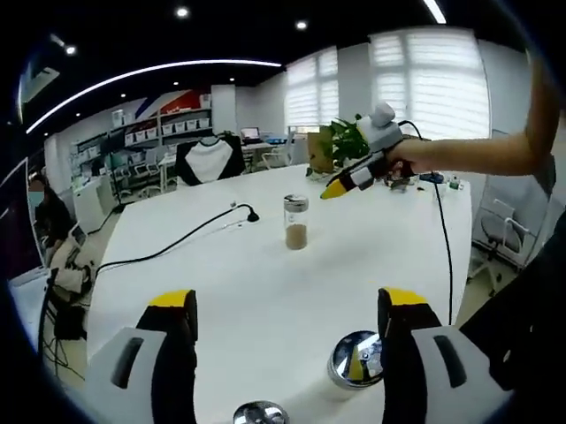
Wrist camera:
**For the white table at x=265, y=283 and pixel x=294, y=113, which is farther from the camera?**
Pixel x=294, y=113

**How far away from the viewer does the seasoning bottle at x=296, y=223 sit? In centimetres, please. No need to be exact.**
42 centimetres

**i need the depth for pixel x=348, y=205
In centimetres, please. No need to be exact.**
68 centimetres

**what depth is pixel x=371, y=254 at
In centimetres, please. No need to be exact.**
41 centimetres

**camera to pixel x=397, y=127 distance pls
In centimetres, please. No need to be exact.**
25 centimetres

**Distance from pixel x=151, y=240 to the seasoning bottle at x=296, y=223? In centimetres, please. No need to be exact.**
46 centimetres

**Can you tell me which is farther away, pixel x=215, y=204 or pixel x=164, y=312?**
Pixel x=215, y=204

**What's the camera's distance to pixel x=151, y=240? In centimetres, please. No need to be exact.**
46 centimetres

